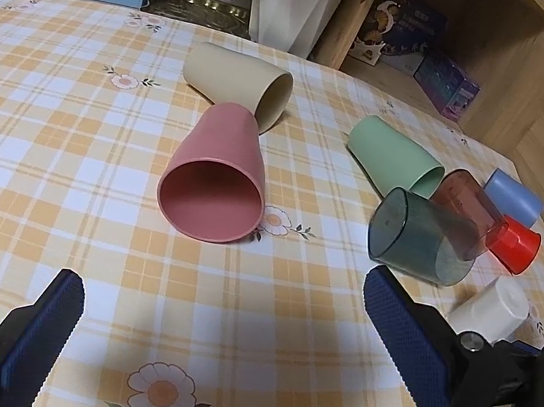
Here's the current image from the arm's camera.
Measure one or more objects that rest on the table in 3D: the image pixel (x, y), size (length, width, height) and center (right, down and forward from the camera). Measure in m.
pink cup: [211, 189]; [0.092, 0.069, 0.071]; [-0.046, -0.028, 0.249] m

